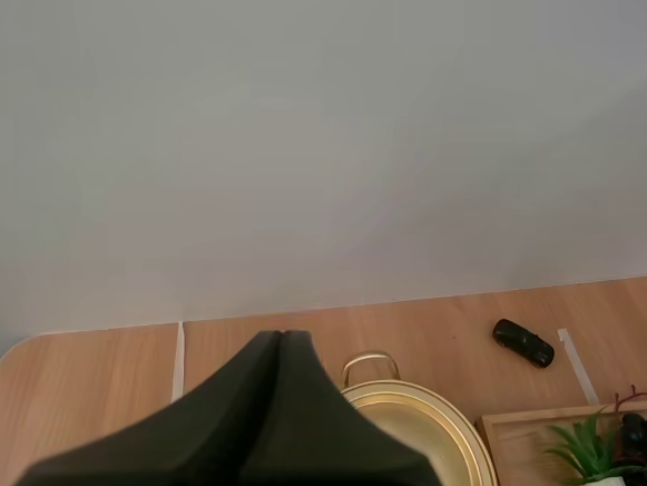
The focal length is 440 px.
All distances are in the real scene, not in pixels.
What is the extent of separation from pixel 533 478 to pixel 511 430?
1.77 inches

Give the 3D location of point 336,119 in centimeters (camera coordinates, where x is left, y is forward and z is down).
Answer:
(-0.9, 30.2, -8.6)

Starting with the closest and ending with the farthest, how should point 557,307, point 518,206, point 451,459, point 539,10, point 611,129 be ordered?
point 539,10, point 611,129, point 451,459, point 518,206, point 557,307

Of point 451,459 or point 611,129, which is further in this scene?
point 451,459

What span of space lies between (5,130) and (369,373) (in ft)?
1.304

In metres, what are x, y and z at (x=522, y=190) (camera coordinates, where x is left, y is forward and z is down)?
(-0.178, 0.383, -0.047)

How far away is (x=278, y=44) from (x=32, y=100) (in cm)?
16.0

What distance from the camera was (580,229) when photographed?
442 mm

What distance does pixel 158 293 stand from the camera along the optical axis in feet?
1.578

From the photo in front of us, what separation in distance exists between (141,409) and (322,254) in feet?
0.871

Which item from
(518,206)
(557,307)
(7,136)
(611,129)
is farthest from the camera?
(557,307)

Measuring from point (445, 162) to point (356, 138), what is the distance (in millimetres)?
79

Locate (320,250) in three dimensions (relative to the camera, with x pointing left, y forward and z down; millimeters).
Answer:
(3, 435, 7)

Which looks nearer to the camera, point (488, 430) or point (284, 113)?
point (284, 113)

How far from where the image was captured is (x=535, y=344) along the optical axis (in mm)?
475

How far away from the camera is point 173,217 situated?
1.233 feet

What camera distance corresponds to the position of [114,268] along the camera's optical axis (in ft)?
1.417

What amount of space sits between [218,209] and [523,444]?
1.228ft

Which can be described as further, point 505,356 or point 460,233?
point 505,356

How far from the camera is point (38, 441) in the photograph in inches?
18.30

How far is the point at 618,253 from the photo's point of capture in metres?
0.491

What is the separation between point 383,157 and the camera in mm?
336

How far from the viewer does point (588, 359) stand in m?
0.482
